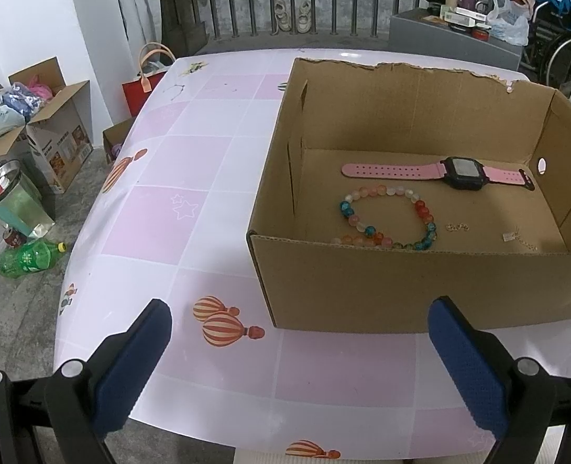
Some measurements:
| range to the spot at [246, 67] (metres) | 0.53 |
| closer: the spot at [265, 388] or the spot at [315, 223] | spot at [265, 388] |
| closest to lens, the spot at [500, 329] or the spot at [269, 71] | spot at [500, 329] |
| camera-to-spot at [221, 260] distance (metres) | 0.28 |
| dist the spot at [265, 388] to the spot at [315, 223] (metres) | 0.15 |
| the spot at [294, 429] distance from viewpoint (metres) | 0.19 |
